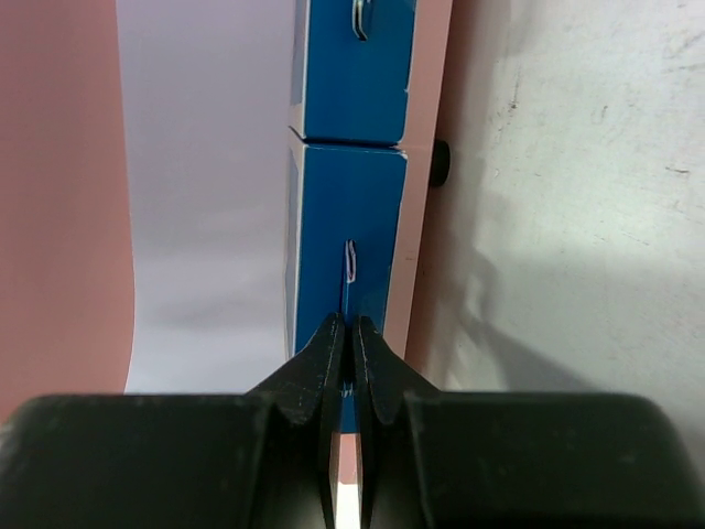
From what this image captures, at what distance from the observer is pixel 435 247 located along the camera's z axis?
0.633 ft

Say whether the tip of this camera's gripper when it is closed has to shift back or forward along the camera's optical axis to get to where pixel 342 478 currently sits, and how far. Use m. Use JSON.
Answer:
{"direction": "forward", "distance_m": 0.096}

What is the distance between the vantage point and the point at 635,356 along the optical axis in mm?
85

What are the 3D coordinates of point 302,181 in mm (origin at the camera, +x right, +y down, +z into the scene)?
(-15, -25, 135)

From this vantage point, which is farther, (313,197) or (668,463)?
(313,197)

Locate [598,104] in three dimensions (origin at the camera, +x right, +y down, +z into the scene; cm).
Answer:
(5.6, -3.6, 9.7)

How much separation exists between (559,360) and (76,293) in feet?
0.773

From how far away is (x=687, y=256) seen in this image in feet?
0.244

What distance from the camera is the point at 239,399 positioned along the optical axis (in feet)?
0.123

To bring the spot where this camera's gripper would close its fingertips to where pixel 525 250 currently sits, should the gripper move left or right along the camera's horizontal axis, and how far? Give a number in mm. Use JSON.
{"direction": "right", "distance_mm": 53}

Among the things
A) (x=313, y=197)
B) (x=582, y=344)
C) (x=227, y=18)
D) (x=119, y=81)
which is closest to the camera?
(x=582, y=344)

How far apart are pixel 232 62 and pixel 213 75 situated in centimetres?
2.3

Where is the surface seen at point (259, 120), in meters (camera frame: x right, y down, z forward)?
(-0.090, -0.141, 0.429)

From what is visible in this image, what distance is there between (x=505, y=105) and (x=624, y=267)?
0.234 feet

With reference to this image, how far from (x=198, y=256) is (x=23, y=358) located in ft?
0.952

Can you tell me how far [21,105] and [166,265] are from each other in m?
0.307

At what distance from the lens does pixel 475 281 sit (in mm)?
154

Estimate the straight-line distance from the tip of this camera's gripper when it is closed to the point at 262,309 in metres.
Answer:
0.370

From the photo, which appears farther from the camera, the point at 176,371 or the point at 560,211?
the point at 176,371

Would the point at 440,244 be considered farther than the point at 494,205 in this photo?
Yes

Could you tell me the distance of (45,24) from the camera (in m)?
0.190

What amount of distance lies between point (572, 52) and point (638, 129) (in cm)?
3.3

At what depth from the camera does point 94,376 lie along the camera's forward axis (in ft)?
0.855

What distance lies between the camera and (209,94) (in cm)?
41.3

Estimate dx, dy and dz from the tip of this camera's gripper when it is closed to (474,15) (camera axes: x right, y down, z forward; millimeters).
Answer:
(49, -111, 12)

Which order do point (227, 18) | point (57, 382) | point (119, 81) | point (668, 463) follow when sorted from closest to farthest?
1. point (668, 463)
2. point (57, 382)
3. point (119, 81)
4. point (227, 18)

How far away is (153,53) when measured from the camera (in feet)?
1.290
